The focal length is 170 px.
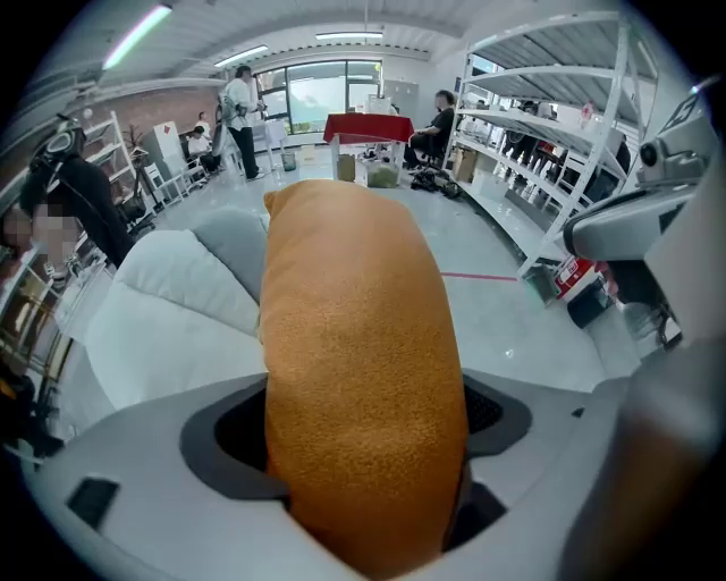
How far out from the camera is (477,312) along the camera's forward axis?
2.574ft

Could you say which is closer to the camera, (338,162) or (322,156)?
(338,162)

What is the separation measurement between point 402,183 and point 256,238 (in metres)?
2.002

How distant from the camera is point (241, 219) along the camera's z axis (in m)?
0.457

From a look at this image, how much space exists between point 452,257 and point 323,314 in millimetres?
1168

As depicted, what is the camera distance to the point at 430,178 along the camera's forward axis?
1797 mm

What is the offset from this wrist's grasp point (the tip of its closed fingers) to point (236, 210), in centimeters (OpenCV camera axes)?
(-41.1, -30.8, 34.0)

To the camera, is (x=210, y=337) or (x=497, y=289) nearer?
(x=210, y=337)

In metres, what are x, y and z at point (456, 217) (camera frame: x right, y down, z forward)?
(0.884, -0.677, 1.415)

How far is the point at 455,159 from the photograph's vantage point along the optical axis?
167.2 centimetres

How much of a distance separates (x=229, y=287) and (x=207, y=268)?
3.11 inches

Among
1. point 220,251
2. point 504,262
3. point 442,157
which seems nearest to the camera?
point 220,251

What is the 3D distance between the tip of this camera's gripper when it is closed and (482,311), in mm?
924

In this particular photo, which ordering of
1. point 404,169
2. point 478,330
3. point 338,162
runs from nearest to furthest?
1. point 478,330
2. point 338,162
3. point 404,169

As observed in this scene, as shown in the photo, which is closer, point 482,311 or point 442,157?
point 482,311

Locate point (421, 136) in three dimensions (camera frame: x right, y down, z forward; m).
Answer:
(0.837, -2.162, 1.869)

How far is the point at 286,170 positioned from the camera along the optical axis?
7.478 feet

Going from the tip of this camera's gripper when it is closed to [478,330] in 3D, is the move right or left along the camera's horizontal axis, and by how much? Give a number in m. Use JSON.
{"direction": "right", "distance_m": 0.550}

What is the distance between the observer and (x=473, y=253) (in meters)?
1.087

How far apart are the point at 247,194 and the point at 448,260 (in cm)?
231.1

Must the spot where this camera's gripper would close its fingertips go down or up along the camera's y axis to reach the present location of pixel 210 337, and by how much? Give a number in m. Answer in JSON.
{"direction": "down", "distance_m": 0.045}

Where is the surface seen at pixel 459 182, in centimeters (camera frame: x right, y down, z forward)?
(115.9, -127.5, 167.2)

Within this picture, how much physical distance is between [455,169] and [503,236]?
109.8cm

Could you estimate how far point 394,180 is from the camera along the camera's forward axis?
5.583 feet

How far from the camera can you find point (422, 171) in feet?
6.127

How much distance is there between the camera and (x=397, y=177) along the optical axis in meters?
1.681

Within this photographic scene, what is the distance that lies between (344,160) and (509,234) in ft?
6.011
